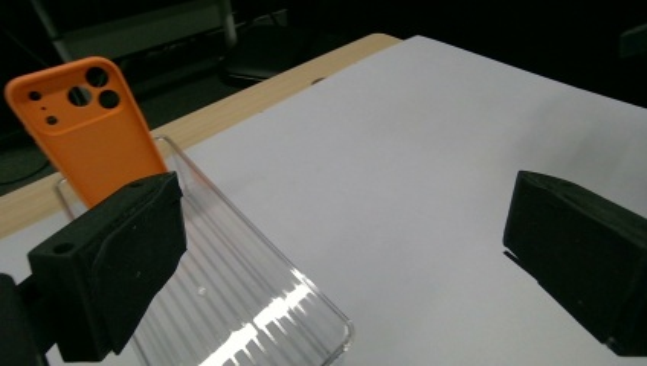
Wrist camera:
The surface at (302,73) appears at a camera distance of 59.0 cm.
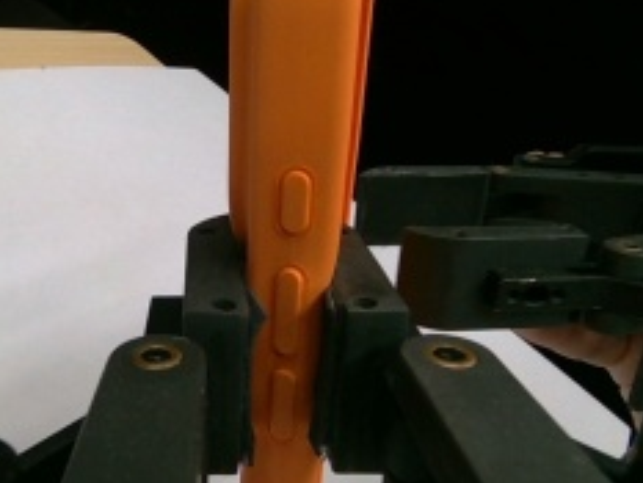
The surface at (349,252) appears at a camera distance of 8.3 cm.
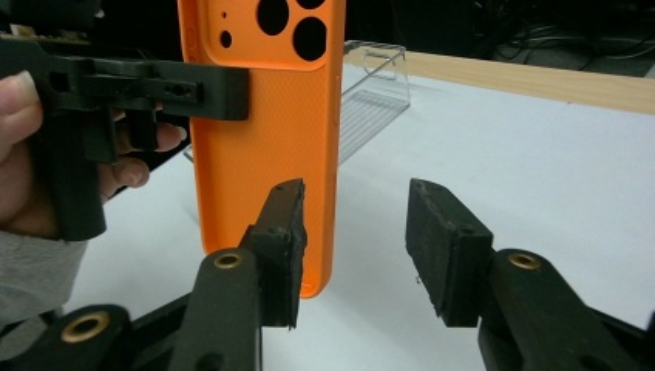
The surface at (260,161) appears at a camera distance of 15.8 cm.
